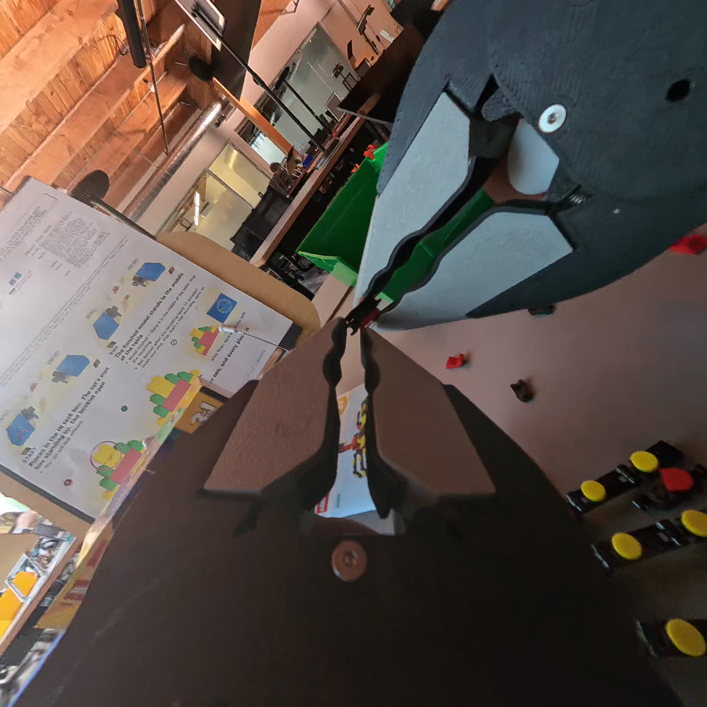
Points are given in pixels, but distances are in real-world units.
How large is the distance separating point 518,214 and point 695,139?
0.121 ft

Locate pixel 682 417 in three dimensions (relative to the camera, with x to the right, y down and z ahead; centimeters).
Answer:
(14.3, 2.8, 12.9)

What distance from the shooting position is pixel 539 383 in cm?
18.4

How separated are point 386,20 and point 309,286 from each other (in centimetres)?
545.2

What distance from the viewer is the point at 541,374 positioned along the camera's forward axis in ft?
0.611

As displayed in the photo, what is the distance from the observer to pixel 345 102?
68.5cm

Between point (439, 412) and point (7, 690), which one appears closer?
point (439, 412)

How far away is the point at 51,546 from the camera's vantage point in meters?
1.636

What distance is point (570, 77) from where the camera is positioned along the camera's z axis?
0.072 metres

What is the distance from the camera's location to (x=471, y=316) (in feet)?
0.387

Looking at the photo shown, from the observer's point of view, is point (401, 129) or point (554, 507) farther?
point (401, 129)

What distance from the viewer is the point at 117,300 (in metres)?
0.347

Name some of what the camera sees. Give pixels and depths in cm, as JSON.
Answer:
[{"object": "tiny black-and-red clip assembly", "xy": [363, 315], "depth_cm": 15.2}, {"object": "green bin", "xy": [344, 229], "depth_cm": 55.0}, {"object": "table", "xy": [573, 363], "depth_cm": 17.5}, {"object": "instruction sheet", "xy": [115, 325], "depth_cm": 34.1}]

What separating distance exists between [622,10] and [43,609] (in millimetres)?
2551

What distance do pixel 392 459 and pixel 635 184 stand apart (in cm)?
9.0

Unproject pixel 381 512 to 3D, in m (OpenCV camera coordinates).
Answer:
(0.019, 0.111, 0.208)

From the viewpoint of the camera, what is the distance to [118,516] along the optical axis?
0.225 meters
